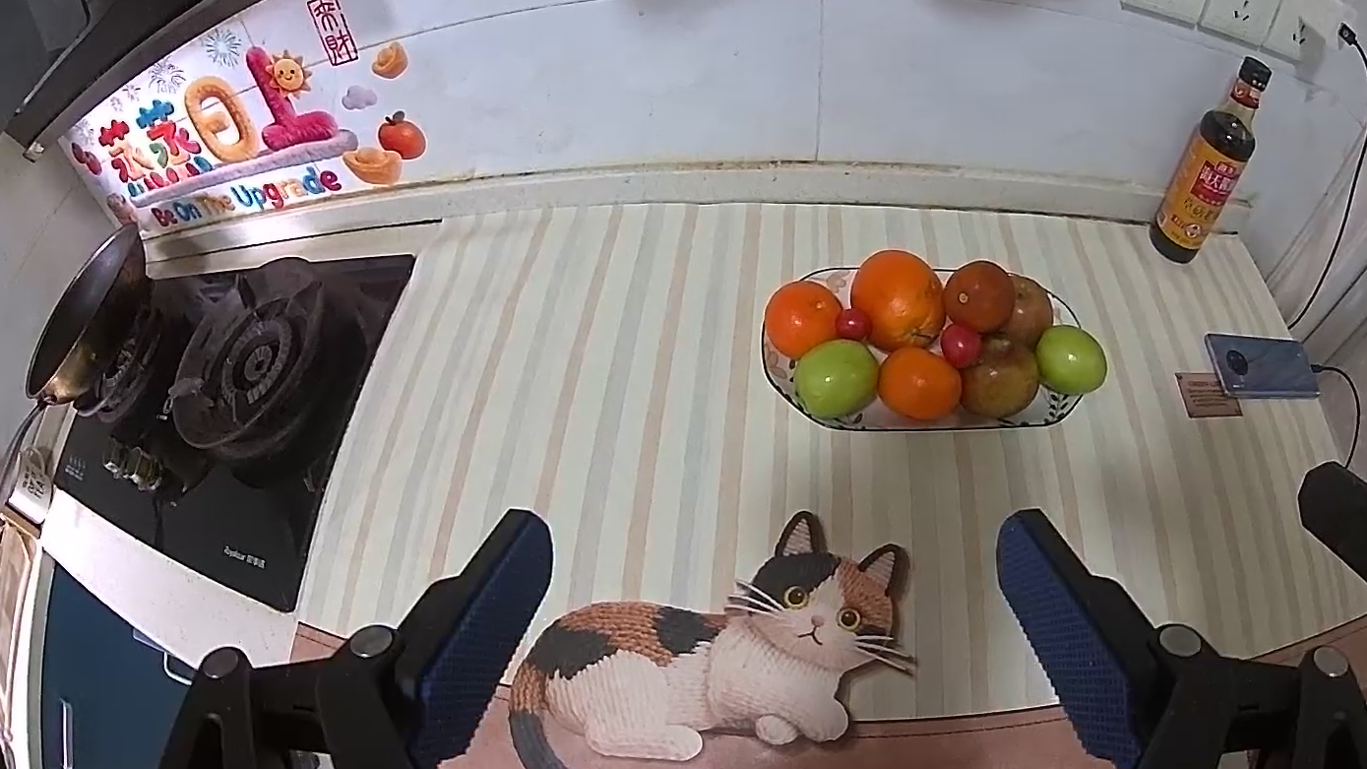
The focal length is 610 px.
Input: If this shot were displayed unmirrored, unlike a selfie preview, is the big orange located at (895,286) on the left or right of the printed cat?
Output: right
Input: A robot computes the horizontal offset from the printed cat to the big orange located at (895,286) in image pixels, with x increasing rightward. Is that offset positive or negative?
Output: positive
